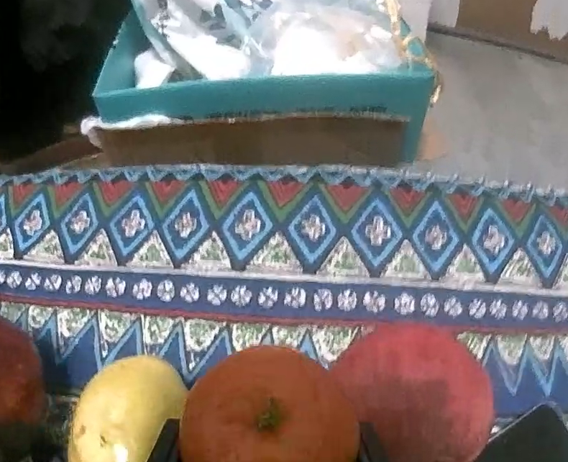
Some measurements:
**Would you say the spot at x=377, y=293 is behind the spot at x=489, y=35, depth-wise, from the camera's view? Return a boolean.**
false

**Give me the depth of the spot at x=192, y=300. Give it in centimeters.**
Roughly 23.3 cm.

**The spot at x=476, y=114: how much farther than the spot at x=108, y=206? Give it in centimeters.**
About 79.5 cm further away.

